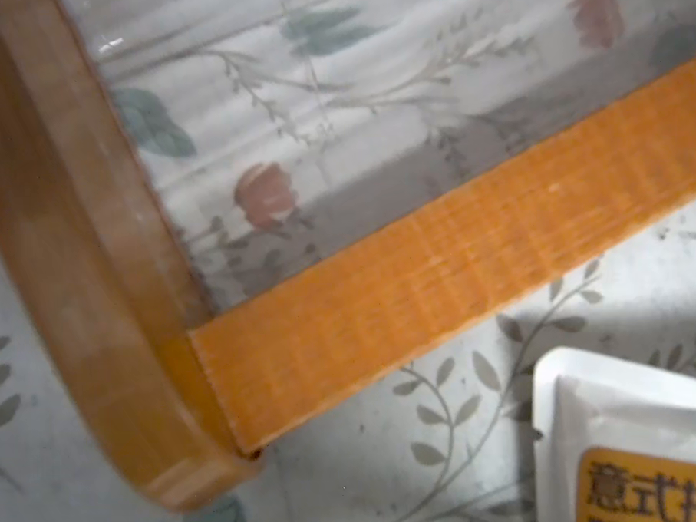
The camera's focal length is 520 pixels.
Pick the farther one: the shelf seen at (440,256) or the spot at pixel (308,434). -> spot at pixel (308,434)
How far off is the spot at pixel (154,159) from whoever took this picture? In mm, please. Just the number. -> 105
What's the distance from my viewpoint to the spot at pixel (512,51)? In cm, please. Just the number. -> 10.8
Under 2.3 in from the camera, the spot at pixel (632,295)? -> No
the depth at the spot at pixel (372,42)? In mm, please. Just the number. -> 108
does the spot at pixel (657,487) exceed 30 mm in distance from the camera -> Yes
